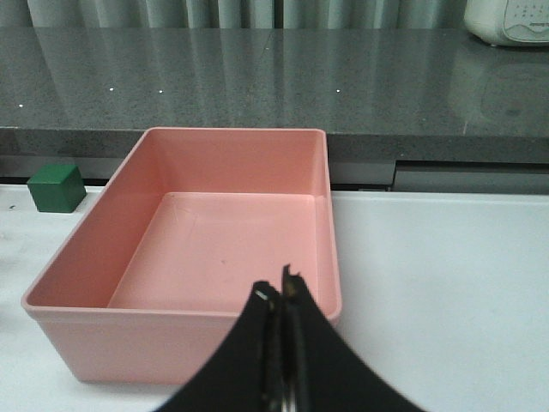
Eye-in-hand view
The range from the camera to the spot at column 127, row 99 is 0.692 m.
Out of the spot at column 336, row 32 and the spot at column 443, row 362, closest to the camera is the spot at column 443, row 362.
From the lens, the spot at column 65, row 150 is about 0.612 m away.
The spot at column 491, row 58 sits 0.848 m from the camera.
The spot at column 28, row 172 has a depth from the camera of 0.644 m.
